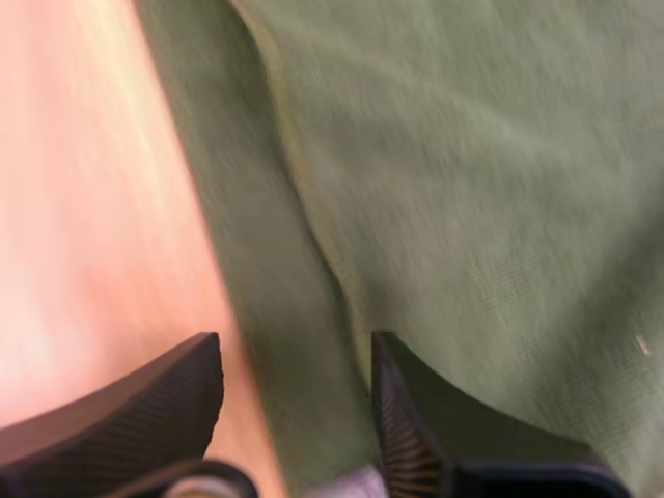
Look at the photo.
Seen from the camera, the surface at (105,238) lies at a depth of 12.2 cm.
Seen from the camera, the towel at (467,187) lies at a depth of 15.8 cm.
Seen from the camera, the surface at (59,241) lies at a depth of 11.8 cm.
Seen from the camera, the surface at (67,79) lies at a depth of 12.4 cm.
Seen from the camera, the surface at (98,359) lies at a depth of 11.7 cm.
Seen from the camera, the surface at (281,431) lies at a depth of 13.0 cm.
